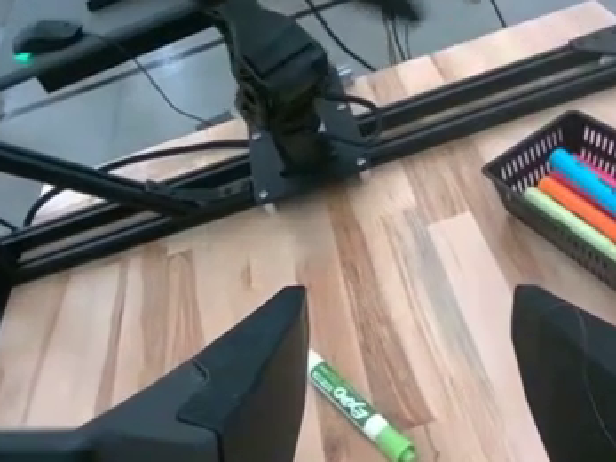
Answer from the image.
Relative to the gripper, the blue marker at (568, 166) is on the right.
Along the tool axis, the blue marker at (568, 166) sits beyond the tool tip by 39.8 cm.
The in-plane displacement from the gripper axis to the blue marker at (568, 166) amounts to 17.9 cm to the right and 9.2 cm down.
